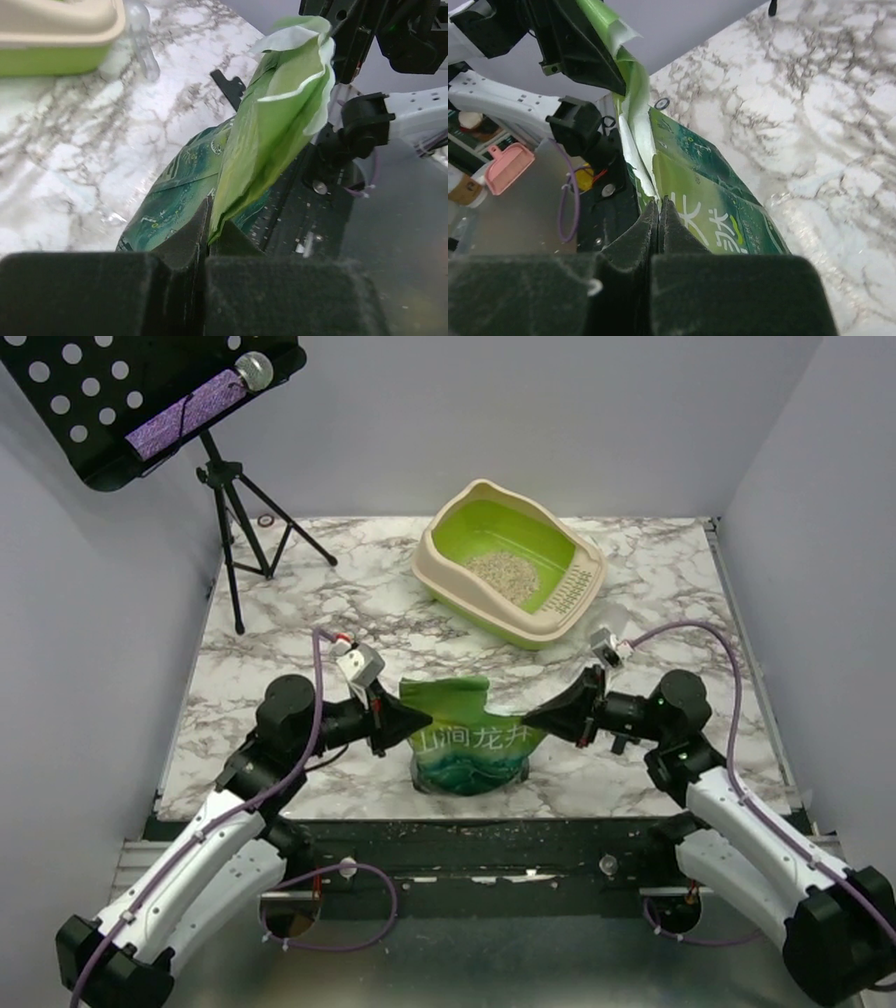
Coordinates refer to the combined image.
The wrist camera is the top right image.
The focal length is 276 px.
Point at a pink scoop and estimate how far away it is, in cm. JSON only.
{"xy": [507, 166], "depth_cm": 76.9}
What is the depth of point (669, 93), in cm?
63.9
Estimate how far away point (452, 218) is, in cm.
77.7
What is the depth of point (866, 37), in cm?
44.5
